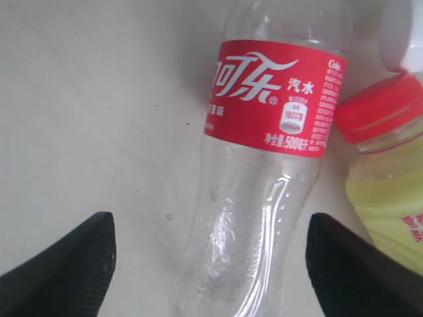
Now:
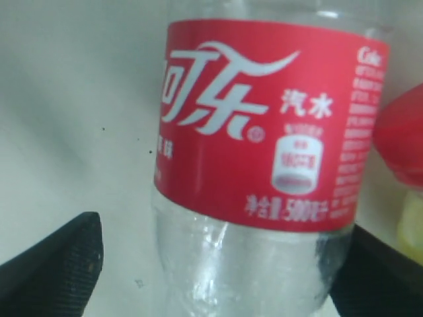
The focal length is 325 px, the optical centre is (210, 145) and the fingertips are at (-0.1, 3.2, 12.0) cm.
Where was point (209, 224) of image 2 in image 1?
[241, 152]
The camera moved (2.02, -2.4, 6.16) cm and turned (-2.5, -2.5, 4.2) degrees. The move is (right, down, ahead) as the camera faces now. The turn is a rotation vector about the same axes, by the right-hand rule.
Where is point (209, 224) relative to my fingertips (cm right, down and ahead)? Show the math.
Match in image 1: (241, 152)
Lens distortion: small
With the camera's turn undone = (241, 152) rotated by (2.5, 2.5, -4.2) degrees = (255, 135)
Parallax in y = 135 − 224 = -89 px
Pixels from centre = 135 − 145 = -10 px
Depth = (focal length × move down − pixels from centre × move ahead) ÷ parallax = (325 × (-2.4) − (-10) × 6.16) ÷ (-89) = (-780 − (-61.6)) ÷ (-89) = -718.4 ÷ (-89) = 8.1 cm
Right of the camera = (x − centre x) × depth ÷ focal length = (209 − 210) × 8.1 ÷ 325 = 0.0 cm
Down from the camera = (y − centre y) × depth ÷ focal length = (224 − 145) × 8.1 ÷ 325 = 2.0 cm
Offset = (right, down, depth) − fingertips = (0.0, 2.0, 8.1) − (-0.1, 3.2, 12.0) = (0.1, -1.2, -3.9) cm
Between the fingers? no
